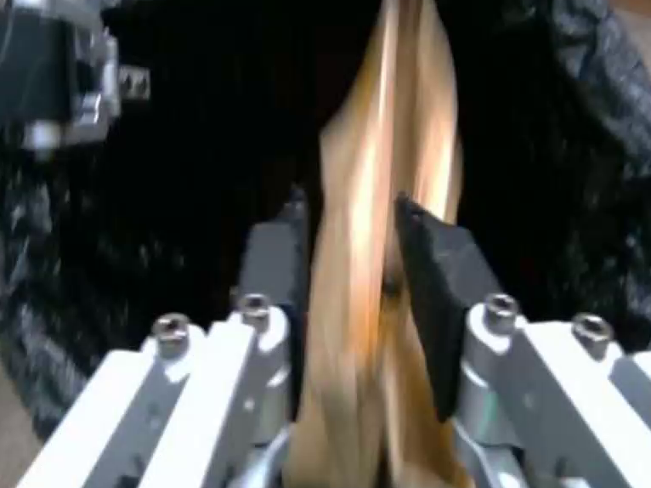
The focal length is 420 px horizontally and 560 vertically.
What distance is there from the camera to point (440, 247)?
0.100m

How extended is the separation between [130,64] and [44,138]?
0.068m

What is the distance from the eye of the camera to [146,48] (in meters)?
0.198

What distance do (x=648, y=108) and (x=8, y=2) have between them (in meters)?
0.237

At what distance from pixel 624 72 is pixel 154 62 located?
8.54 inches

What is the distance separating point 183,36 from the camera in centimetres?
21.3

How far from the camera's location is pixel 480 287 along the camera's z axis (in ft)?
0.294

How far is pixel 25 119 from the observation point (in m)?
0.125

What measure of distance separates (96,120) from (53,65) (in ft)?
0.090

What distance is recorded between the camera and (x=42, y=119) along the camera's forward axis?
0.423 ft

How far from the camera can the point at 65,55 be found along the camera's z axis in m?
0.132

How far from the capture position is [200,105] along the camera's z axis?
0.754ft

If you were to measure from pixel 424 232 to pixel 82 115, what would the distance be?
125mm

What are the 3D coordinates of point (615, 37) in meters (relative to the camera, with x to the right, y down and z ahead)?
(0.129, -0.069, 0.182)

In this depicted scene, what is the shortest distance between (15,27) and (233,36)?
12.8 cm

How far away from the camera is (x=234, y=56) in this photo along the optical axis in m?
0.237

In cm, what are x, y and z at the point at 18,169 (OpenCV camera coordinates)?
(-11.2, -2.0, 14.7)

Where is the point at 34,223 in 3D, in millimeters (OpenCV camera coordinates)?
(-105, -6, 145)
